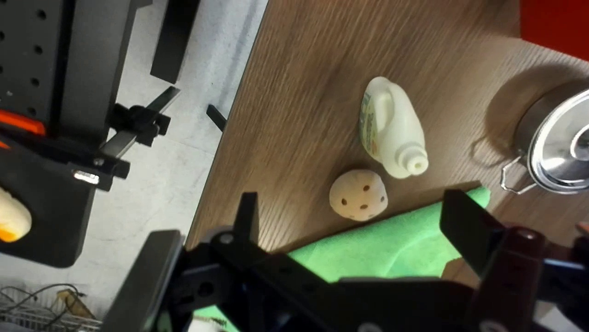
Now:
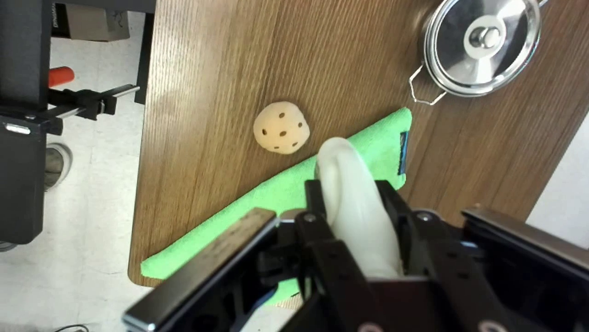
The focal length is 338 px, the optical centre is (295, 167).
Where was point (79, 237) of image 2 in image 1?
hidden
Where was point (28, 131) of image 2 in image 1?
[97, 180]
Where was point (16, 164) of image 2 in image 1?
[68, 193]
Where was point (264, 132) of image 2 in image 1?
[343, 201]
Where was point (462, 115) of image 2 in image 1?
[536, 198]
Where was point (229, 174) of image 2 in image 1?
[290, 225]
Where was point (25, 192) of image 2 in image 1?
[73, 220]
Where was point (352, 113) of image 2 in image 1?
[429, 183]
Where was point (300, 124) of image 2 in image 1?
[382, 198]
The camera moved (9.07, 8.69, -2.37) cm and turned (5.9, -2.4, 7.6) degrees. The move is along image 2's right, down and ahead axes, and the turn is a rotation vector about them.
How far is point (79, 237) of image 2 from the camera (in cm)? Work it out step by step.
Match in image 1: hidden, so can't triangulate
Depth by eye ≈ 117.4 cm
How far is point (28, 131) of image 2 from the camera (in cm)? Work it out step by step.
Match in image 1: (97, 180)
Lens distortion: small
With the camera's turn undone = (97, 180) rotated by (-5.9, 2.4, -7.6) degrees = (119, 239)
Shift in y = 239 - 131 = 108 px
Pixels from centre = 239 - 167 = 72 px
Depth = (focal length · move down - pixels from centre · move ahead) / shift = (338 · 8.69 - 72 · (-2.37)) / 108 = (2937.22 - (-170.64)) / 108 = 3107.86 / 108 = 28.8 cm
